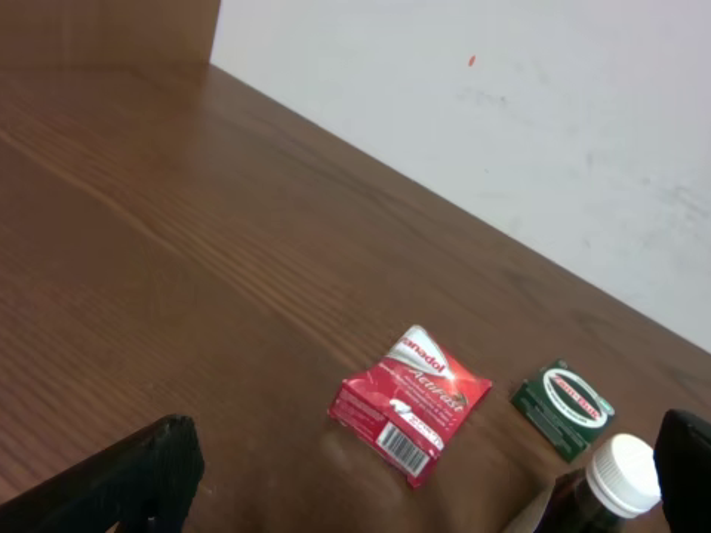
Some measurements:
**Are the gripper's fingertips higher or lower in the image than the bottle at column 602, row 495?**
higher

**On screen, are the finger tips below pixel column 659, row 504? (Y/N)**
N

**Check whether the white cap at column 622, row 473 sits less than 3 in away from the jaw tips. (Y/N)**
N

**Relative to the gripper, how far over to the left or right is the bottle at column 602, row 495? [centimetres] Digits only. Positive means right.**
8.0

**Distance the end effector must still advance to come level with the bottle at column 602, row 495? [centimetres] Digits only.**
7.1

